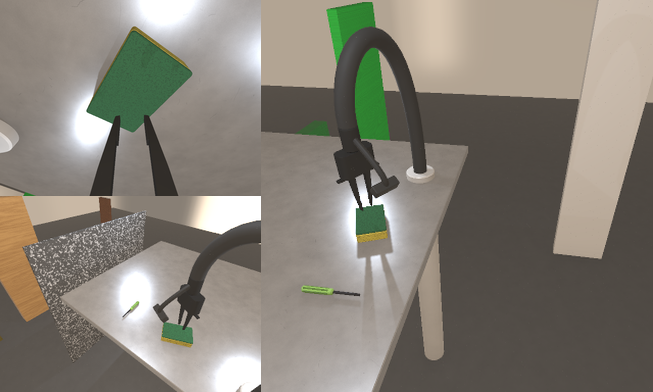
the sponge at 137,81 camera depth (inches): 5.4
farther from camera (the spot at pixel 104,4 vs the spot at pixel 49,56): spot at pixel 49,56
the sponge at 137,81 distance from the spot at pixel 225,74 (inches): 4.5
